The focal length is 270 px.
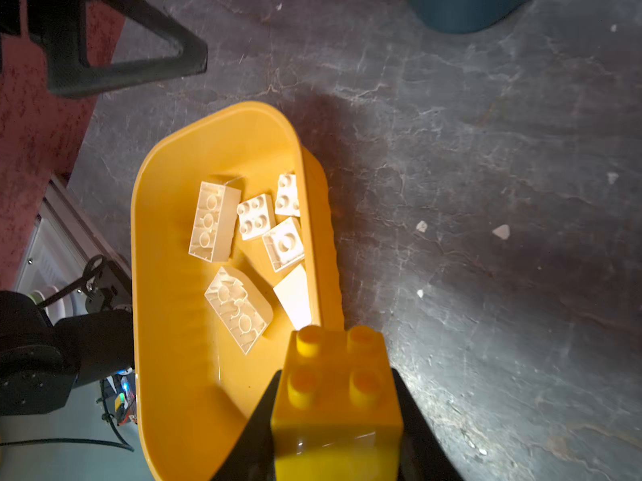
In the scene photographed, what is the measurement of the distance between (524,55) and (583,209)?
0.096m

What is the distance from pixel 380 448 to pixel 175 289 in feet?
0.757

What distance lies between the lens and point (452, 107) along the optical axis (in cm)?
18.1

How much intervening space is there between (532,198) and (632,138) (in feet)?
0.176

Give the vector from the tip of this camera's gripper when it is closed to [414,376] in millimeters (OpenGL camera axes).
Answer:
(62, -40, -91)

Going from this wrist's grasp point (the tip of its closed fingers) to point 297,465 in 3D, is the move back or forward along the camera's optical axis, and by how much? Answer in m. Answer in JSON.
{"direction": "back", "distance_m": 0.028}

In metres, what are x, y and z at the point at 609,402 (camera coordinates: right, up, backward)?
(0.155, -0.081, -0.141)

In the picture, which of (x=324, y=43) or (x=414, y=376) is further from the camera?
(x=324, y=43)

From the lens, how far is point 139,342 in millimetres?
216

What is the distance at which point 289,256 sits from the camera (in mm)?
221

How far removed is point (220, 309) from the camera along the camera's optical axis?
23.1 centimetres

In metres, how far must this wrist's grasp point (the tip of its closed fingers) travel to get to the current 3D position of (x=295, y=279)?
0.118

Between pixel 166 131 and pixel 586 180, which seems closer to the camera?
pixel 586 180

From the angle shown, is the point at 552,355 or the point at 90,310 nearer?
the point at 552,355

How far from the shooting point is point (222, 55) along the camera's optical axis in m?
0.281

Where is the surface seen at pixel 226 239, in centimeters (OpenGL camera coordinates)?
(-8.3, 0.1, -24.3)

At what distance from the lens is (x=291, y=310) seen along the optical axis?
21.0 cm

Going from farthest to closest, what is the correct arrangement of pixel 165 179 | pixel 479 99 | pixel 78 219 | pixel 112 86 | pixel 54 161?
pixel 54 161 > pixel 78 219 > pixel 165 179 > pixel 479 99 > pixel 112 86

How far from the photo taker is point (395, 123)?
0.650ft

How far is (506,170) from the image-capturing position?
16.6 cm

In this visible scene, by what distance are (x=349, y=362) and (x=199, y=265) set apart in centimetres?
22.6

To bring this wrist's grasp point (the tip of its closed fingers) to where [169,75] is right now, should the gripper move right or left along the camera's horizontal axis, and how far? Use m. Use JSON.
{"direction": "left", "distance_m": 0.088}

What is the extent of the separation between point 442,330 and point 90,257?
1.447 ft

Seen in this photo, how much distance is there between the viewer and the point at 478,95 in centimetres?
17.4

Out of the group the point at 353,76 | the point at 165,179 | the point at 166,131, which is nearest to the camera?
the point at 353,76

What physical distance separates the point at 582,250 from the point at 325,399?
17.0 cm

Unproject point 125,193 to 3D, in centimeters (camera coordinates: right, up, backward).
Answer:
(-24.4, 5.6, -34.5)
